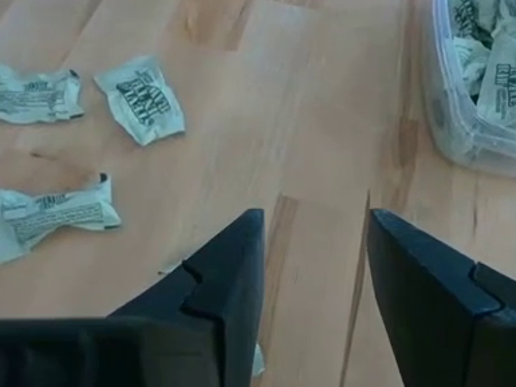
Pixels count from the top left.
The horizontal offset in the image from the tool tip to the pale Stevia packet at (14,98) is 14.4 centimetres to the left.
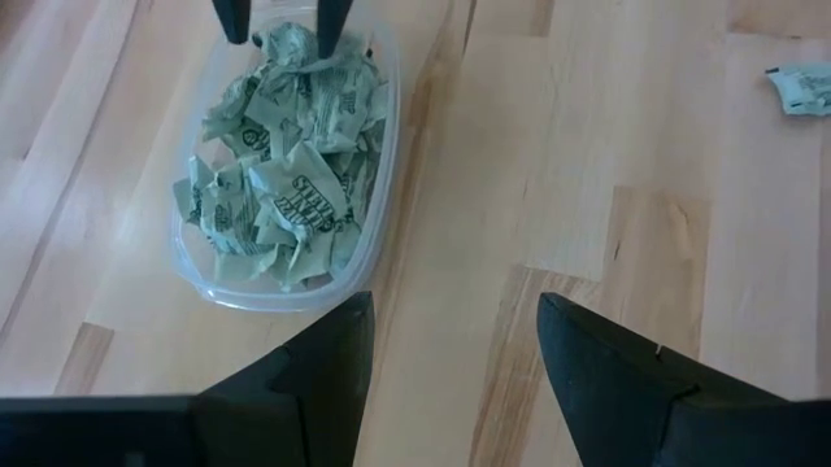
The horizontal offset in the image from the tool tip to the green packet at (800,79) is 16.9 centimetres to the right.
